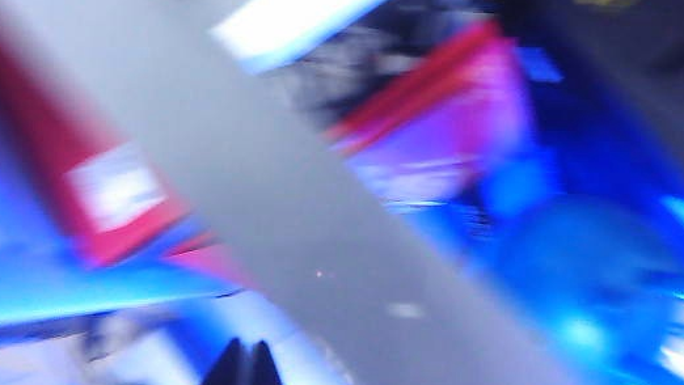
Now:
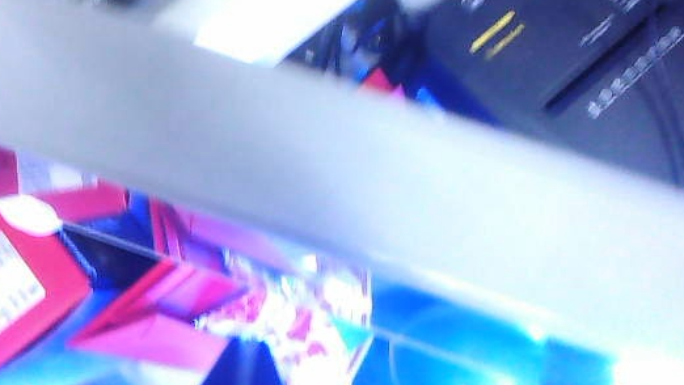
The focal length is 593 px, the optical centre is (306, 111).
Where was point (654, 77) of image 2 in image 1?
out of view
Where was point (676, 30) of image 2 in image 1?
out of view
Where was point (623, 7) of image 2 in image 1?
out of view
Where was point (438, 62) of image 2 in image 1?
[553, 17]
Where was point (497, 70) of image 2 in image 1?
[616, 28]
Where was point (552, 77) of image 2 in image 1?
[677, 40]
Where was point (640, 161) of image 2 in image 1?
out of view
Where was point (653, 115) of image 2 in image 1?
out of view
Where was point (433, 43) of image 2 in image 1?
out of view
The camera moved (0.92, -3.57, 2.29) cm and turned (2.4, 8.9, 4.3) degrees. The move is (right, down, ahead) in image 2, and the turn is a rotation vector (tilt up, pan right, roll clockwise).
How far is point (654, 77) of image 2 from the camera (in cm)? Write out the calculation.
In image 1: out of view, so can't triangulate
Depth by eye ≈ 68.7 cm
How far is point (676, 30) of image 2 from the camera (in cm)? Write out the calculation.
In image 1: out of view, so can't triangulate
Depth by eye ≈ 71.0 cm
